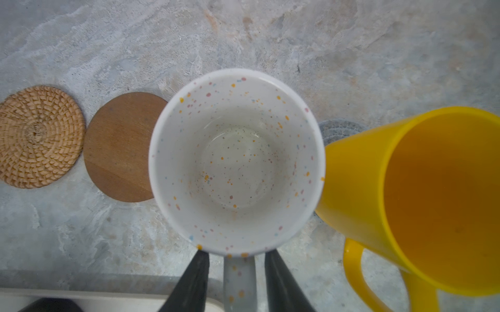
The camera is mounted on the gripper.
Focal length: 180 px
Is the cream woven round at (x=42, y=122) to your left, gripper-wise?
Answer: yes
how much do we translate the arm in the plane at right angles to the fingers to target the speckled mug at (x=237, y=148)
Answer in inches. Leave out the unit. Use signs: + is left and down.
Answer: -0.1, -0.5
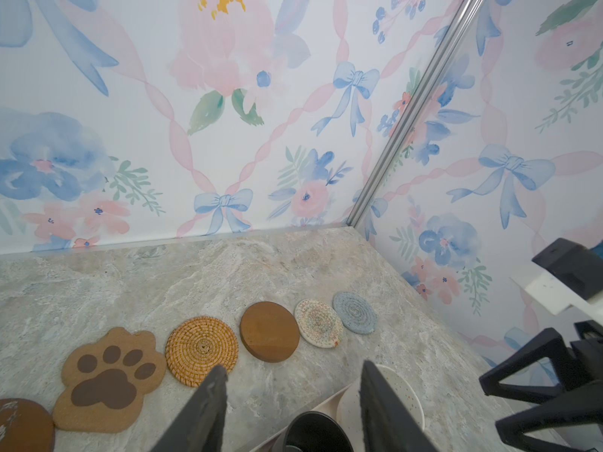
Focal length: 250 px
Is the cream woven round at (x=201, y=345) to your left, gripper-wise?
Answer: yes
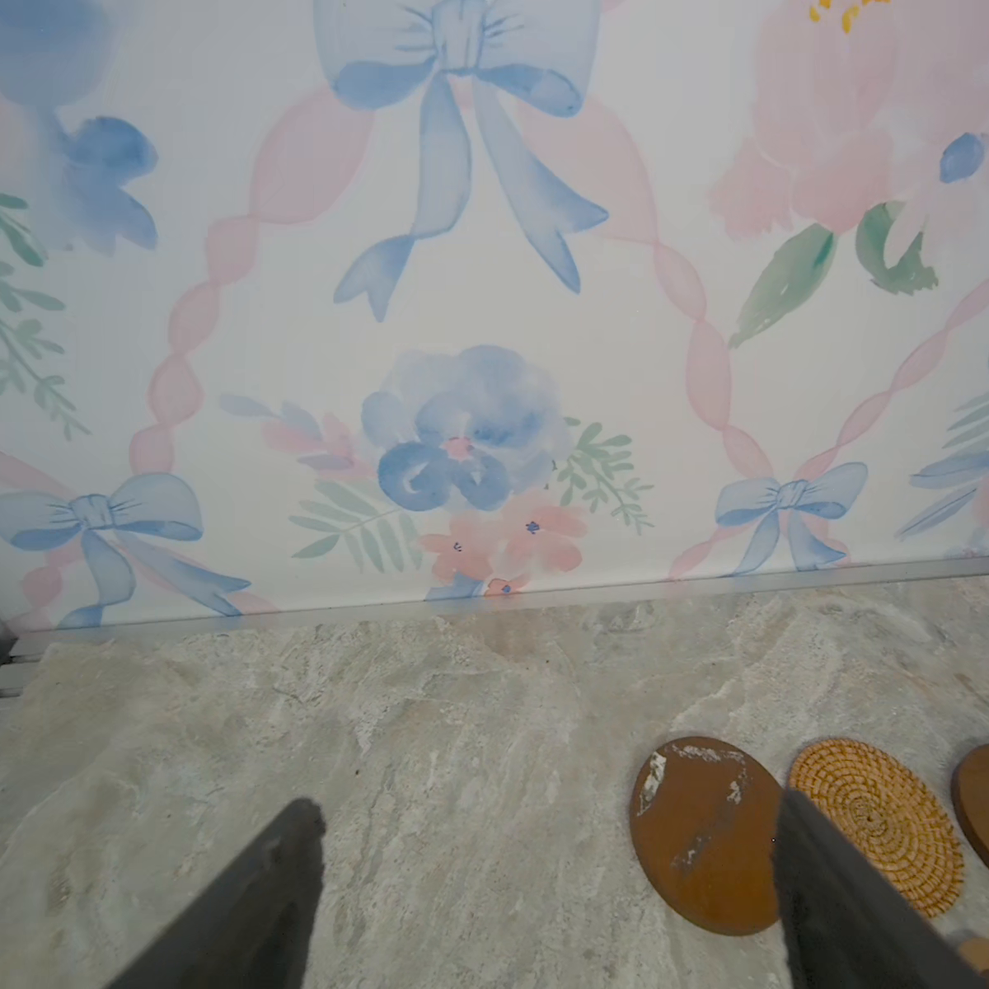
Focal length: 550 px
Is the dark wooden coaster at (x=707, y=798) to your left, gripper-wise?
Answer: no
